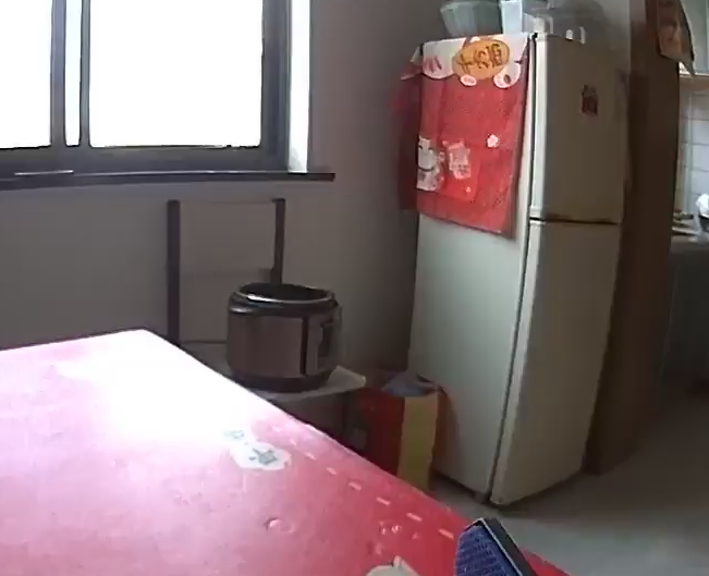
Pixel 549,374 sits 1.92 metres from the camera.
Given pixel 464,342 and pixel 691,323, the farther one from the lens is pixel 691,323.
Looking at pixel 328,167 and pixel 203,463, the camera sits closer to pixel 203,463.
Pixel 656,211 lies at roughly 2.14 metres from the camera.
Pixel 365,512 sits 0.50 metres from the camera.
